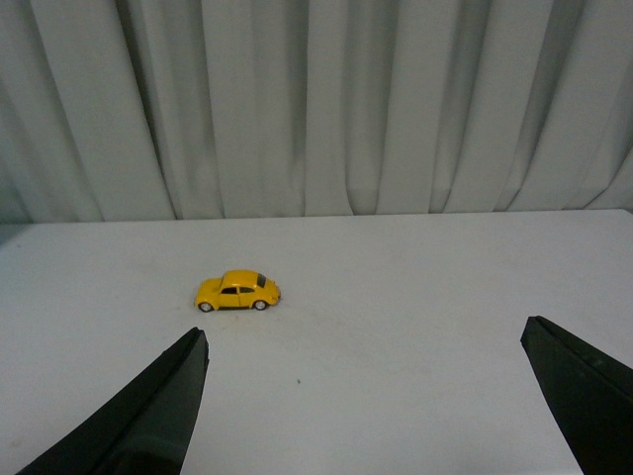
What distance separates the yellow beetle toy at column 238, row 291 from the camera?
473 mm
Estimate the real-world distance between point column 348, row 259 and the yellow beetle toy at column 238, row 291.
221 mm
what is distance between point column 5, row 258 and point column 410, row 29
720 mm
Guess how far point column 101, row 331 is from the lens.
471 mm
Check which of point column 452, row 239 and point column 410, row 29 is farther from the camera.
point column 452, row 239
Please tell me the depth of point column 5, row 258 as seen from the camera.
645 mm
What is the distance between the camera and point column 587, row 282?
589 mm
